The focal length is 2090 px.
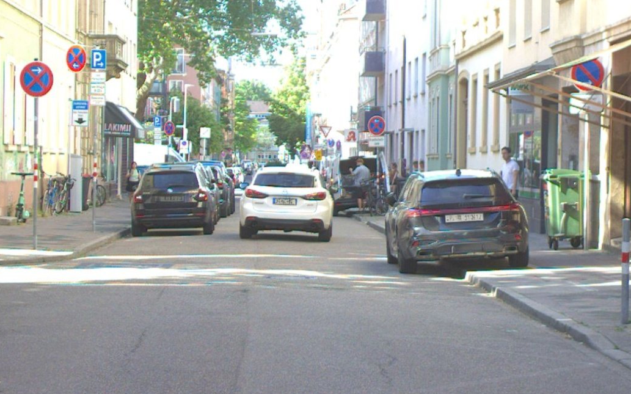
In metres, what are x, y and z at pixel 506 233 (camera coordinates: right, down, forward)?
(2.65, 0.51, 29.14)

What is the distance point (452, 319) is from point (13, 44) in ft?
86.9

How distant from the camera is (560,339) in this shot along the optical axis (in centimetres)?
1883

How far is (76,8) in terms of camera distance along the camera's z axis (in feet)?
194

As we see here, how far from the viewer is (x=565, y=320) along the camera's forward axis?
811 inches

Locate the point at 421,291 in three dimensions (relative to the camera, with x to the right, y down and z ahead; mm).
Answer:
(1285, 1141, 25424)

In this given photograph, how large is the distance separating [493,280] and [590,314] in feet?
22.3

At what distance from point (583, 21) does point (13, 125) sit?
14.3m

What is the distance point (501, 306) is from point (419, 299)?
1.04m

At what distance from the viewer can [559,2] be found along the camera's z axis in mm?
42624

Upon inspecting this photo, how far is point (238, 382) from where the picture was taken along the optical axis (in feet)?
46.9

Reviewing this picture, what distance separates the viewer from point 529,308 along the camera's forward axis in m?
23.3

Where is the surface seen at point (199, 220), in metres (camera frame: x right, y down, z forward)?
(-2.46, 0.49, 44.46)

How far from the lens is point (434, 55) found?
8003 centimetres

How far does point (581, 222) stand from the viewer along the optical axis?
1379 inches

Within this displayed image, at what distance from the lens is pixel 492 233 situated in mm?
29087
